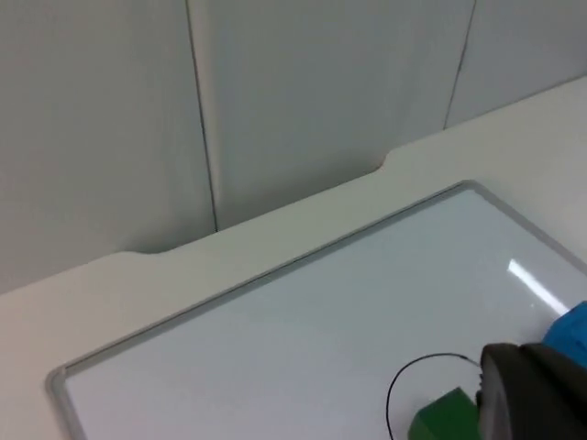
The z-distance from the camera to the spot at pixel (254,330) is 0.60 m.
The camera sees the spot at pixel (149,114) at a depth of 0.59 m.
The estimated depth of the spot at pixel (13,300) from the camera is 0.62 m.
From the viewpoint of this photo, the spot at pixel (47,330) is 0.60 m away.
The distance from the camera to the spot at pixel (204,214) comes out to 0.73 m.
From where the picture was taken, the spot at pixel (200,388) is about 0.55 m away.
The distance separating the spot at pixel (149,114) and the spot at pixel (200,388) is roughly 0.29 m.
